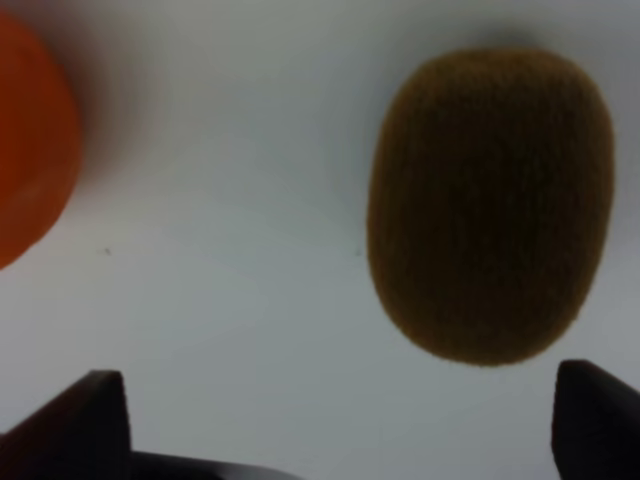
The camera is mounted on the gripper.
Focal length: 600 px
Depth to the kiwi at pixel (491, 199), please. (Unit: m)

0.132m.

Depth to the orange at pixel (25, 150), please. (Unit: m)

0.137m.

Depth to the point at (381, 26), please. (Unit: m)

0.161m.

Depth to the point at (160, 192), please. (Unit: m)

0.188m.

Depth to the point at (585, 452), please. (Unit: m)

0.106m.

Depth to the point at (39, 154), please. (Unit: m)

0.141m.

